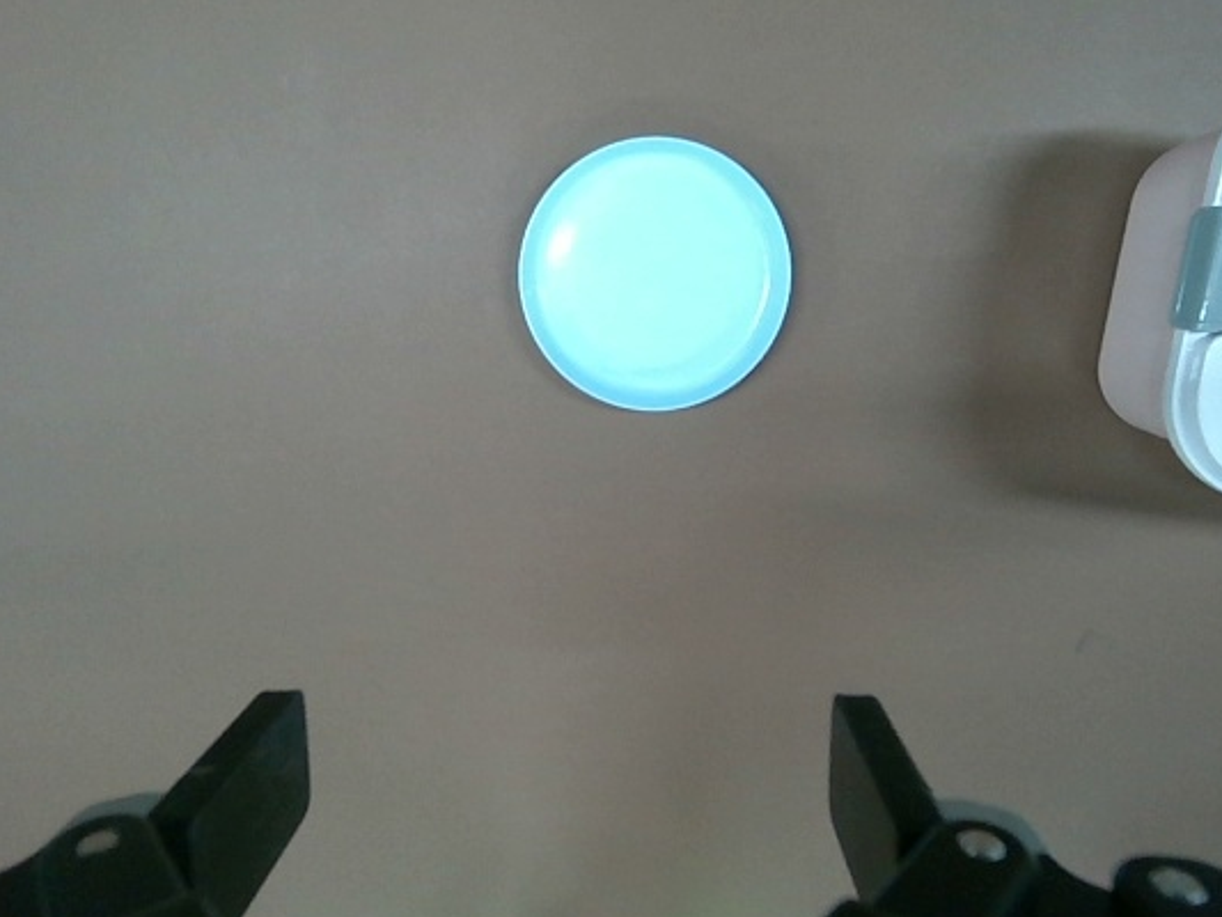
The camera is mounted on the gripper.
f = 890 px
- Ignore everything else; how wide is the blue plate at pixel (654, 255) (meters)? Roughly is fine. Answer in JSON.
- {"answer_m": 0.19}
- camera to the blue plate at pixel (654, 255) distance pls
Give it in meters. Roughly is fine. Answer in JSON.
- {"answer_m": 0.62}
